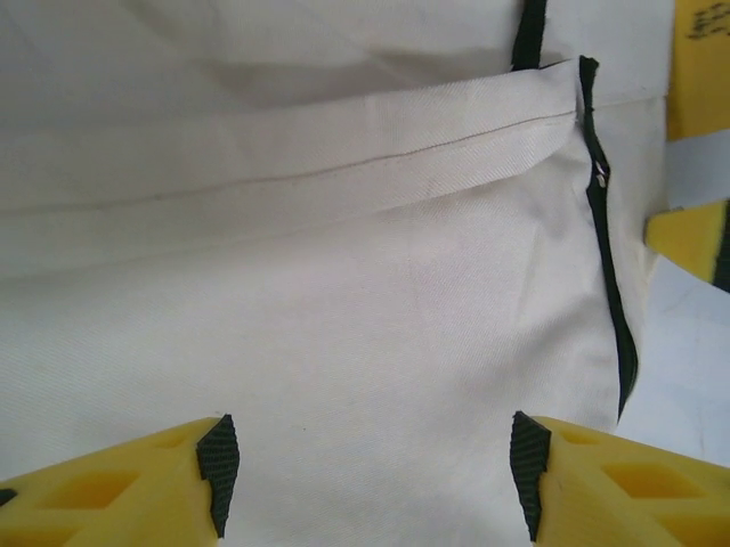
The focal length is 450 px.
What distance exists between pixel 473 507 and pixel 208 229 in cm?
18.4

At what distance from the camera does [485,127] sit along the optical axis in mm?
163

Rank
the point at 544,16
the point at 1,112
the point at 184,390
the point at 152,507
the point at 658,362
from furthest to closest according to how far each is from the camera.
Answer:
1. the point at 658,362
2. the point at 544,16
3. the point at 184,390
4. the point at 1,112
5. the point at 152,507

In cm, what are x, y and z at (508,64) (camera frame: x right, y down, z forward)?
(6.0, -8.8, 18.8)

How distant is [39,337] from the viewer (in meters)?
0.128

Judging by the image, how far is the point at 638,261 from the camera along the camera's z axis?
0.223m

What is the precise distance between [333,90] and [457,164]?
5.2 cm

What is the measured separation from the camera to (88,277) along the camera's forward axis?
0.426 feet

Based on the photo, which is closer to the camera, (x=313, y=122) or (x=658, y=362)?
(x=313, y=122)

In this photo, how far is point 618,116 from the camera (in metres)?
0.210

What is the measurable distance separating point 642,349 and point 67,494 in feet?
0.940

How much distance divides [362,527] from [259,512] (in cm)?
5.1

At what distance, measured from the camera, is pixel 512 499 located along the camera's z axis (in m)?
0.231

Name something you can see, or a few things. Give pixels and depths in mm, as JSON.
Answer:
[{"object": "black zipper", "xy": [605, 262], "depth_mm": 215}]

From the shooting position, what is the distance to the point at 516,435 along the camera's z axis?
0.304 feet

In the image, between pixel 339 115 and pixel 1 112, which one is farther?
pixel 339 115

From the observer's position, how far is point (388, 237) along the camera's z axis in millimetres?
166

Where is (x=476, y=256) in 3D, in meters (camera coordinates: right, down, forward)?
(0.045, -0.006, 0.181)
